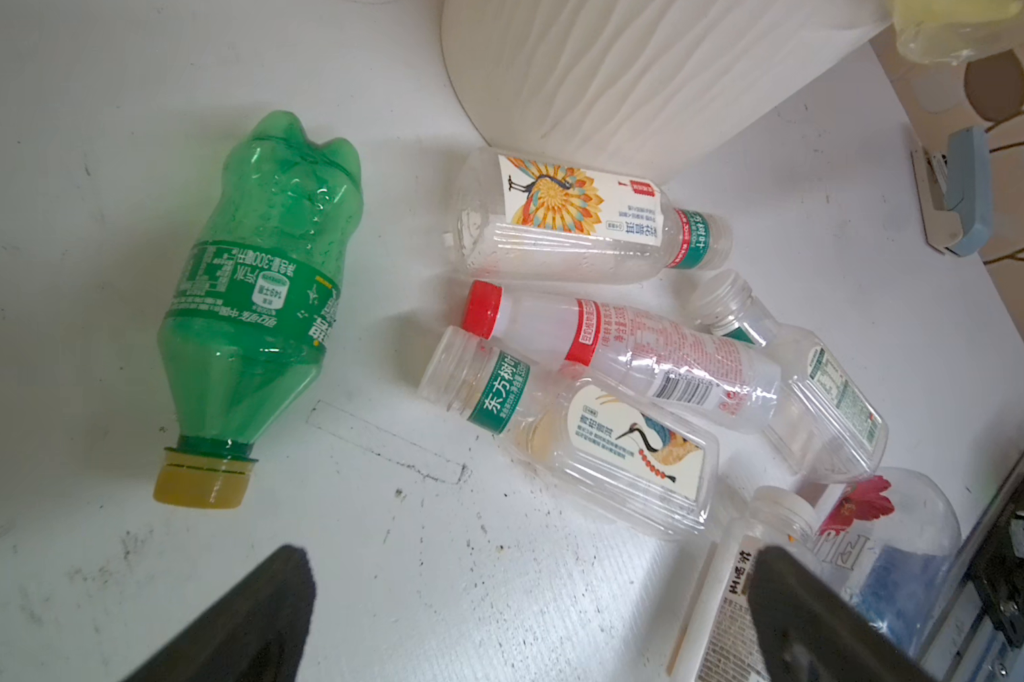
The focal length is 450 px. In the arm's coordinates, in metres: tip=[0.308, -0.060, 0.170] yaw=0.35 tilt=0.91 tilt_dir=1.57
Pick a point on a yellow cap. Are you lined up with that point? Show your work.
Yellow cap: pixel (204, 483)
Where the gripper would land, going straight down: (403, 536)
Error right in the picture ≈ -0.082 m
Error up in the picture ≈ 0.021 m
Picture right, in the arm's axes = (cos(yaw), sin(yaw)) = (cos(0.35), sin(0.35)) = (0.939, 0.343)
Picture up, in the arm's axes = (-sin(yaw), cos(yaw)) = (-0.343, 0.939)
Move = error right · picture right + error up · picture up = -0.082 · (0.939, 0.343) + 0.021 · (-0.343, 0.939) = (-0.084, -0.008) m
Target = tip + move = (0.308, -0.060) + (-0.084, -0.008) = (0.224, -0.068) m
Distance to move = √((-0.084)² + (-0.008)²) = 0.084 m
Lined up (within 0.02 m)? 0.084 ≥ 0.02, so no
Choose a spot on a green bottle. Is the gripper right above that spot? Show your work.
Green bottle: pixel (258, 292)
Where the gripper would land, going straight down: (403, 536)
Error right in the picture ≈ -0.074 m
Error up in the picture ≈ 0.088 m
Picture right, in the arm's axes = (cos(yaw), sin(yaw)) = (cos(0.35), sin(0.35)) = (0.939, 0.343)
Picture up, in the arm's axes = (-sin(yaw), cos(yaw)) = (-0.343, 0.939)
Move = error right · picture right + error up · picture up = -0.074 · (0.939, 0.343) + 0.088 · (-0.343, 0.939) = (-0.100, 0.057) m
Target = tip + move = (0.308, -0.060) + (-0.100, 0.057) = (0.208, -0.003) m
Distance to move = √((-0.100)² + 0.057²) = 0.115 m
Lined up (within 0.02 m)? 0.115 ≥ 0.02, so no
